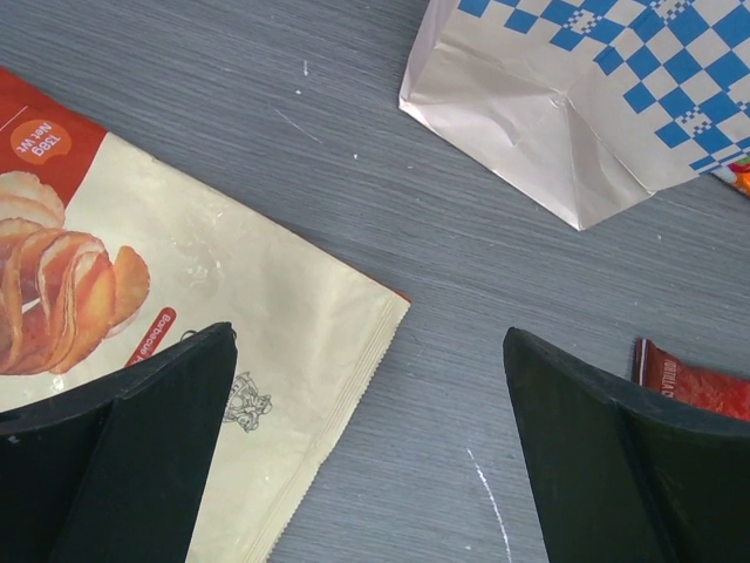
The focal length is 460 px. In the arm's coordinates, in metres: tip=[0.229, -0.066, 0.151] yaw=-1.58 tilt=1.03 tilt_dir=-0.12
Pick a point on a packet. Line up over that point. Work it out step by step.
Packet: pixel (125, 257)
Going straight down, the gripper lands at: (330, 341)
Offset right in the image ≈ -0.113 m
Offset up in the image ≈ 0.043 m
Image right, in the arm's axes = (cos(yaw), sin(yaw)) = (cos(-1.58), sin(-1.58)) = (-0.009, -1.000)
Image up, in the arm's axes = (-sin(yaw), cos(yaw)) = (1.000, -0.009)
Move = offset right · image right + offset up · image up = -0.113 · (-0.009, -1.000) + 0.043 · (1.000, -0.009) = (0.044, 0.113) m
Target = tip + move = (0.229, -0.066) + (0.044, 0.113) = (0.273, 0.047) m
Distance to move = √(0.044² + 0.113²) = 0.121 m
Lined up before the move (within 0.02 m)? 0.121 ≥ 0.02, so no
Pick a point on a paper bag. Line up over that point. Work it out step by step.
Paper bag: pixel (598, 104)
Going straight down, the gripper lands at: (330, 341)
Offset right in the image ≈ 0.125 m
Offset up in the image ≈ 0.118 m
Image right, in the arm's axes = (cos(yaw), sin(yaw)) = (cos(-1.58), sin(-1.58)) = (-0.009, -1.000)
Image up, in the arm's axes = (-sin(yaw), cos(yaw)) = (1.000, -0.009)
Move = offset right · image right + offset up · image up = 0.125 · (-0.009, -1.000) + 0.118 · (1.000, -0.009) = (0.117, -0.126) m
Target = tip + move = (0.229, -0.066) + (0.117, -0.126) = (0.346, -0.192) m
Distance to move = √(0.117² + (-0.126)²) = 0.172 m
Lined up before the move (within 0.02 m)? 0.172 ≥ 0.02, so no
